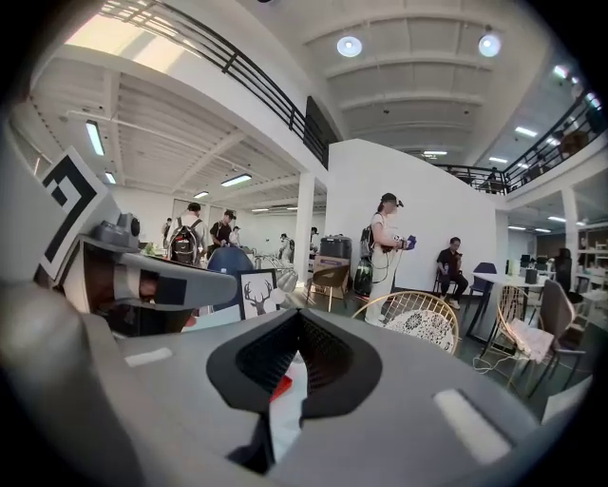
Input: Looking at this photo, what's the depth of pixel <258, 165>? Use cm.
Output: 303.3 cm
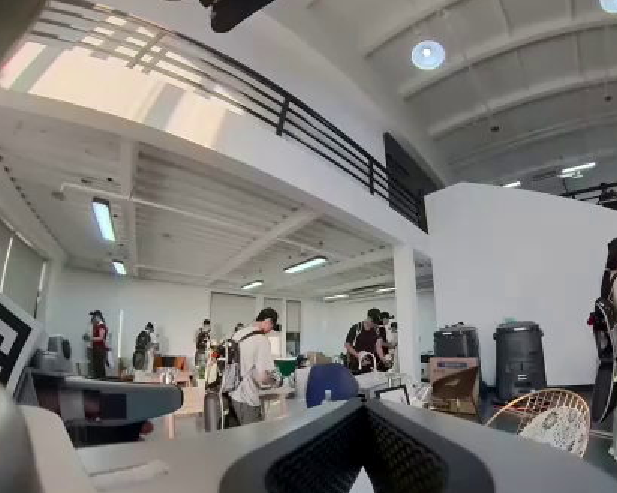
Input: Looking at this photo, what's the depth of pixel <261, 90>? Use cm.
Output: 237.8 cm
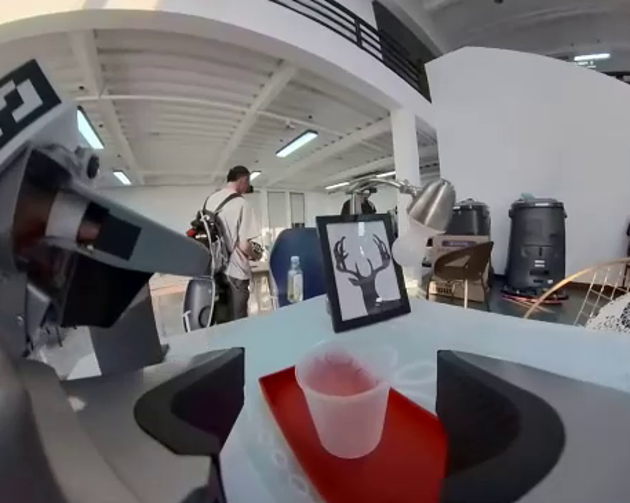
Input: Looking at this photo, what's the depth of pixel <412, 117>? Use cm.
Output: 223.8 cm
